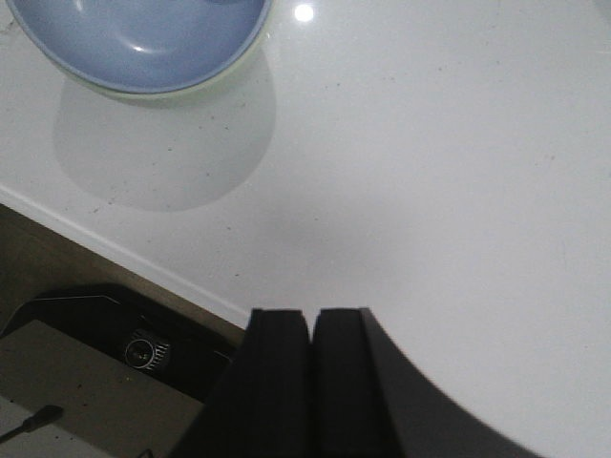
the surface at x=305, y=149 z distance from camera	300mm
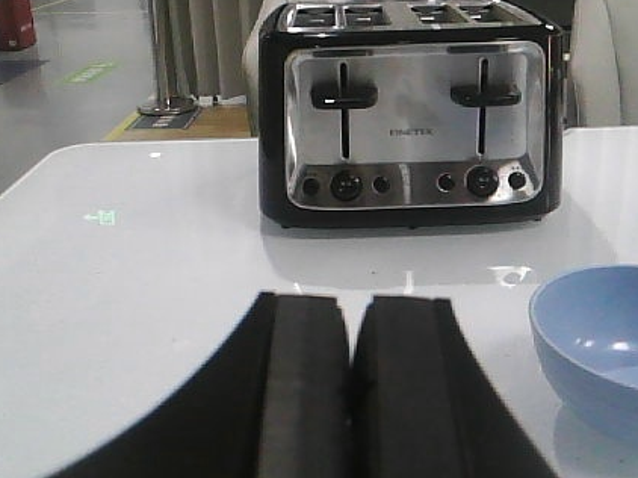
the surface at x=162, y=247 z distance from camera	643mm
